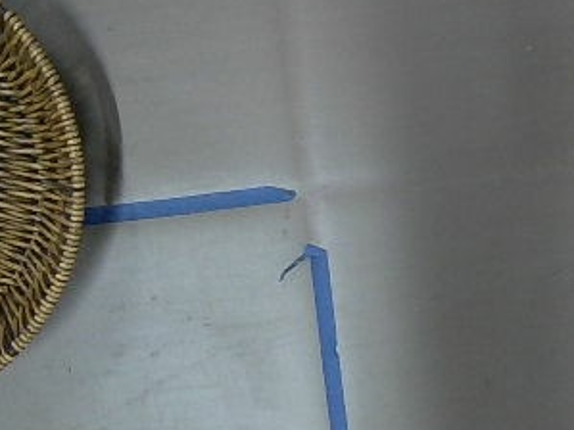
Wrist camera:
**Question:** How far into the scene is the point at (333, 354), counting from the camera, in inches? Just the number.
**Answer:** 19.4

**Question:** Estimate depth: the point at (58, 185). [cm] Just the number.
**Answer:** 48.0

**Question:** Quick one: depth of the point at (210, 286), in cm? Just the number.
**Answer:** 49.7

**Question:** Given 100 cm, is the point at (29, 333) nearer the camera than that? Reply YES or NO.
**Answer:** YES

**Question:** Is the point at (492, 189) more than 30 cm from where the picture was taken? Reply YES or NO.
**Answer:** YES

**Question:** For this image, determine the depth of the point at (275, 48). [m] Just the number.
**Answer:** 0.481

